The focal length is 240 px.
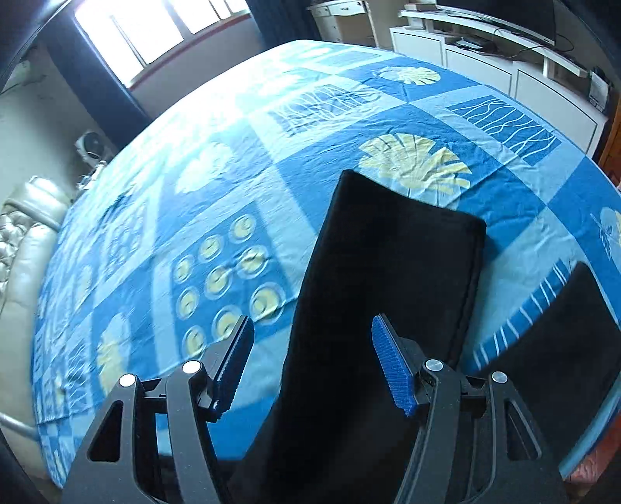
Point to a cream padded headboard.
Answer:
[23, 240]

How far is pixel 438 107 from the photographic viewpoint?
0.298 m

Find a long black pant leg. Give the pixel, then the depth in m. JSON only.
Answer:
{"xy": [388, 271], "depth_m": 0.187}

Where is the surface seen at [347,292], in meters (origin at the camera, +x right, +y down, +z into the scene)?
(0.026, 0.024, 0.179)

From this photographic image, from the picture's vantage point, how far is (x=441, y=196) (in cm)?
22.2

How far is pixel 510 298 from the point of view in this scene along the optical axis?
0.156 meters

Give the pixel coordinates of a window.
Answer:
(147,35)

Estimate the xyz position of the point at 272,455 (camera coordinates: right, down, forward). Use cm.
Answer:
(-3.3, 15.2, 13.8)

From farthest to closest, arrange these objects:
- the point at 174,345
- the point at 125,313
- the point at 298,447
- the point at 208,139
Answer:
the point at 208,139
the point at 125,313
the point at 174,345
the point at 298,447

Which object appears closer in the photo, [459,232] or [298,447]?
[298,447]

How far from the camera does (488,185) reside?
0.211 meters

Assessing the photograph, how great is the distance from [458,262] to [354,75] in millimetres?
515

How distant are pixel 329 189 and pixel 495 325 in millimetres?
226

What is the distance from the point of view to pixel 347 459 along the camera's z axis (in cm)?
13.2

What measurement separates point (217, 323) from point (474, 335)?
9.64 inches

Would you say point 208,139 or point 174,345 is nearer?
point 174,345

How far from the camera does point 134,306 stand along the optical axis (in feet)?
0.942

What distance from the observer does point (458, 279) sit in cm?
17.1

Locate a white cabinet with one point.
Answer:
[504,73]

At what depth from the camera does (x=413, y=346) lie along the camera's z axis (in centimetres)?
8.9

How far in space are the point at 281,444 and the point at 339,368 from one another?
0.079 meters
